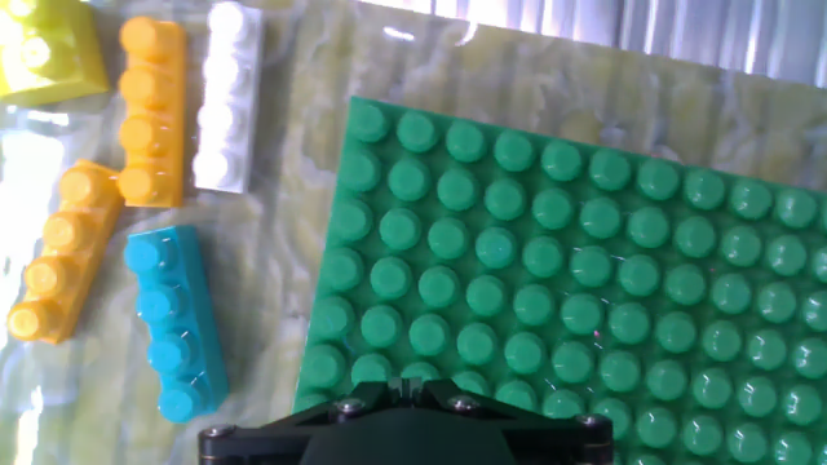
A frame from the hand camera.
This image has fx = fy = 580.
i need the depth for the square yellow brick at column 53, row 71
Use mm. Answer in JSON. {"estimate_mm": 368}
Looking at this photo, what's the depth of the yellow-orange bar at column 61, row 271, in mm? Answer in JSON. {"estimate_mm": 385}
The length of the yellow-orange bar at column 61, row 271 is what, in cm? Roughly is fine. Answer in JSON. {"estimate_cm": 12}
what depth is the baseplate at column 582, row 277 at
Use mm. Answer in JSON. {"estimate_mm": 376}
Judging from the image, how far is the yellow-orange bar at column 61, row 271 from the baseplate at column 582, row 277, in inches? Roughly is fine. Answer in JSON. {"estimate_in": 13}
